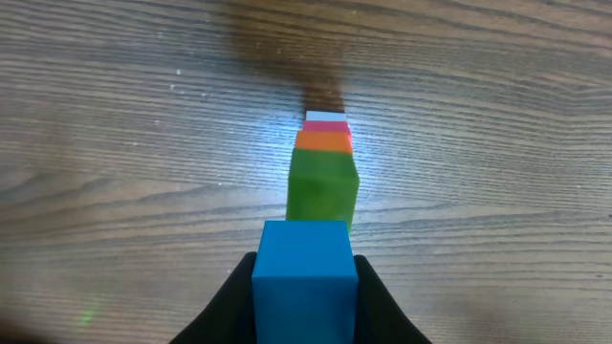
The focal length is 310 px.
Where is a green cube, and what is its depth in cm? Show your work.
Location: (323, 177)
Edge pixels: (289, 183), (357, 194)
Span in pixels = √((357 − 289)² + (194 − 183)²) = 69 px
True span ≈ 2.6 cm
Distance from the camera = focal length × true span ÷ span in pixels = 310 × 2.6 ÷ 69 = 11.7 cm
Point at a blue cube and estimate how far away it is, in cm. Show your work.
Location: (304, 272)
Edge pixels: (252, 282), (357, 282)
Span in pixels = 357 − 252 = 105 px
True span ≈ 2.5 cm
Distance from the camera = focal length × true span ÷ span in pixels = 310 × 2.5 ÷ 105 = 7.4 cm
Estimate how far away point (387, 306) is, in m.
0.066
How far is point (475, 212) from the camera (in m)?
0.241
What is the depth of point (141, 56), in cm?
19.7
